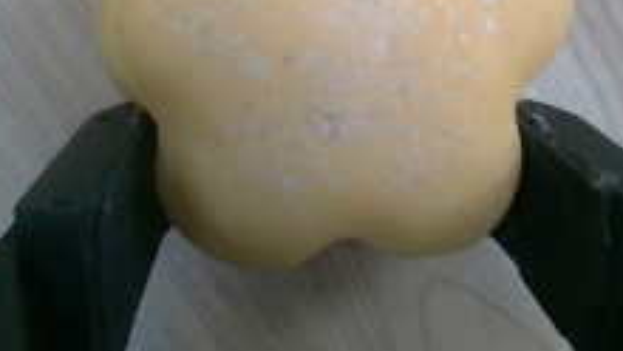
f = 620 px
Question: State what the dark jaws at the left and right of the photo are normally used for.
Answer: They are normally used for gripping and holding objects.

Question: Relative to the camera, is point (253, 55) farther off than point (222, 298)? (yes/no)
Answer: No

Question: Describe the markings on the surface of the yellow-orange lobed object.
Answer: It has scattered whitish specks and patches across its surface.

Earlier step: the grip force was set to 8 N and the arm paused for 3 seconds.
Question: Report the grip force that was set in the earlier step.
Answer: 8 N

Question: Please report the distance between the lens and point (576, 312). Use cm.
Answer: About 7.8 cm

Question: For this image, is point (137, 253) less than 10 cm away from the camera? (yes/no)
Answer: Yes

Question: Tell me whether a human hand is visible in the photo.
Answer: No, there is no human hand in view.

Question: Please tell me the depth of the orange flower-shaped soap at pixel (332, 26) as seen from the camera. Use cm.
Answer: About 7.0 cm

